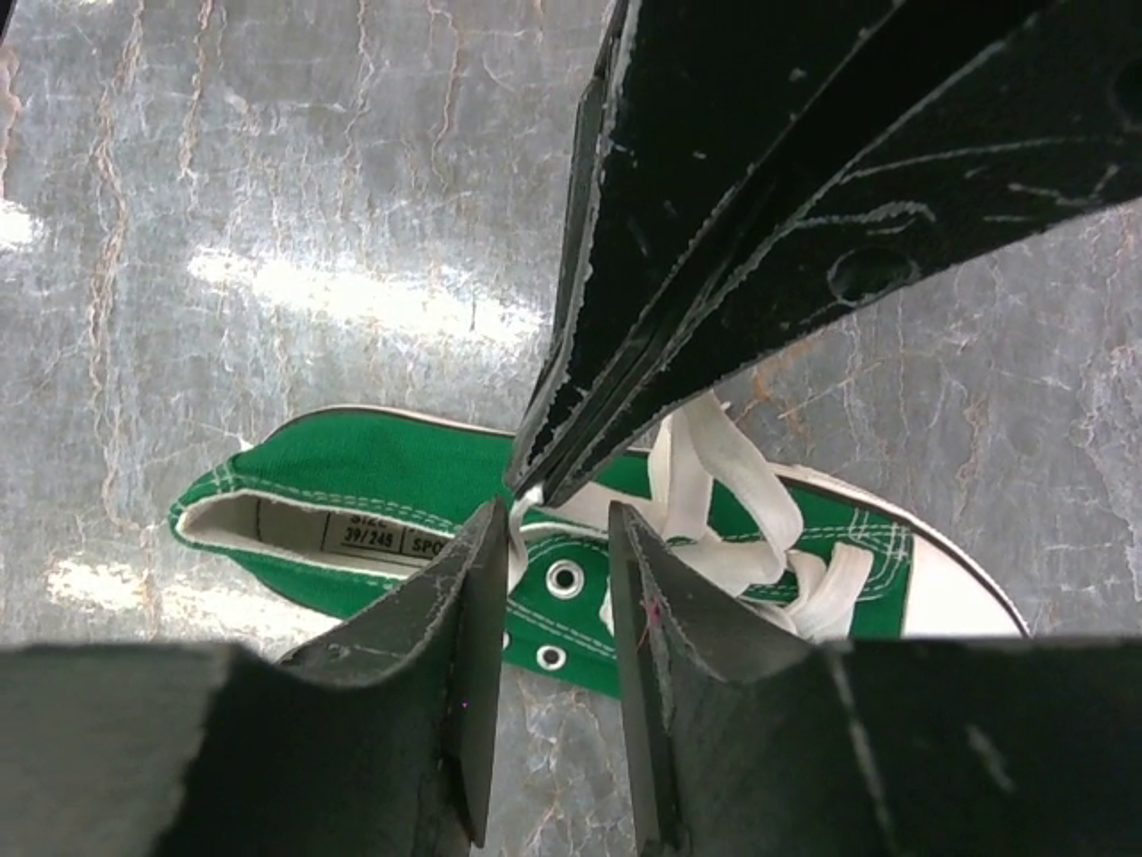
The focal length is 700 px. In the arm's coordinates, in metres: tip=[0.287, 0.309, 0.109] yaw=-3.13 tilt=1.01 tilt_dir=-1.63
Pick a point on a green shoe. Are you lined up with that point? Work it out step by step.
Green shoe: at (350, 495)
Spot straight below the gripper: (544, 528)
Gap right in the image ≈ -0.052 m
Gap up in the image ≈ 0.010 m
Image right, in the arm's axes = (cos(yaw), sin(yaw)) = (cos(-3.13), sin(-3.13)) = (-1.000, -0.012)
Image up, in the arm's axes = (-sin(yaw), cos(yaw)) = (0.012, -1.000)
Move = gap right · image right + gap up · image up = -0.052 · (-1.000, -0.012) + 0.010 · (0.012, -1.000) = (0.052, -0.009) m
New position = tip + move = (0.287, 0.309) + (0.052, -0.009) = (0.339, 0.300) m
Length of the move = √(0.052² + (-0.009)²) = 0.053 m
Lined up (within 0.02 m)? 0.053 ≥ 0.02, so no
